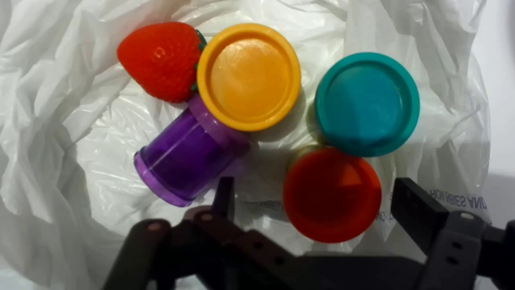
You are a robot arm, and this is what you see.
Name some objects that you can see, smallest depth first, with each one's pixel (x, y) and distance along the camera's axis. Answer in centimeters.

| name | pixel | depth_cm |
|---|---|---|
| orange lidded container | [248, 75] | 14.9 |
| teal lidded container | [367, 104] | 15.2 |
| red toy strawberry | [163, 58] | 15.8 |
| purple plastic container | [196, 148] | 16.6 |
| white plastic bag | [73, 122] | 19.6 |

